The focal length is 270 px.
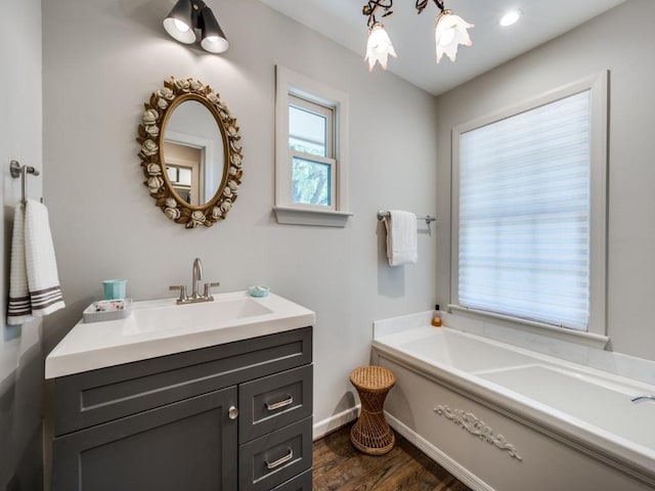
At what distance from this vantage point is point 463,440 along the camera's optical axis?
59.5 inches

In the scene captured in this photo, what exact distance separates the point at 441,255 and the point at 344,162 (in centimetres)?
134

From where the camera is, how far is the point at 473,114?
232 centimetres

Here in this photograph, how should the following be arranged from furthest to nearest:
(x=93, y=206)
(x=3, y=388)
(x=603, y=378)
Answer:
(x=603, y=378) → (x=93, y=206) → (x=3, y=388)

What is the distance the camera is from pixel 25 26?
938mm

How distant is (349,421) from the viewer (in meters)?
1.97

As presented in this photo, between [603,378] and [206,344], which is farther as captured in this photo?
[603,378]

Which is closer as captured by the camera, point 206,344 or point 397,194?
point 206,344

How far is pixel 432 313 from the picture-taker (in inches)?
100

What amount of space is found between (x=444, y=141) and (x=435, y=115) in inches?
11.6

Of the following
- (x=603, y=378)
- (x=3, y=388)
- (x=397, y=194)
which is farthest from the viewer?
(x=397, y=194)

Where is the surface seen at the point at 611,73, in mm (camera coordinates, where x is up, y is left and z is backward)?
(1043, -1717, -1623)

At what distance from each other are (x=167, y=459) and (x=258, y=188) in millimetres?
1260

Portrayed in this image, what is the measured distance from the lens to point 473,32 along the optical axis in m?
1.82

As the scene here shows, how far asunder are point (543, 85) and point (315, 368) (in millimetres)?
2548

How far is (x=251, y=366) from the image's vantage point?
1001 mm

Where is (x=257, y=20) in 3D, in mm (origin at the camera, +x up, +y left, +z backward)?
(1326, 414, -1584)

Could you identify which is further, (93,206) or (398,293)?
(398,293)

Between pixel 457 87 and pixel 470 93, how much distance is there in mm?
149

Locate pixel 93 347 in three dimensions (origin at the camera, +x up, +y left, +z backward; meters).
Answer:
(-0.29, 0.66, -0.75)

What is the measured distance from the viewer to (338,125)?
1.93 metres

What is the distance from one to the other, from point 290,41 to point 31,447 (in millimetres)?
2330

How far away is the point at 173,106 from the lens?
132 cm
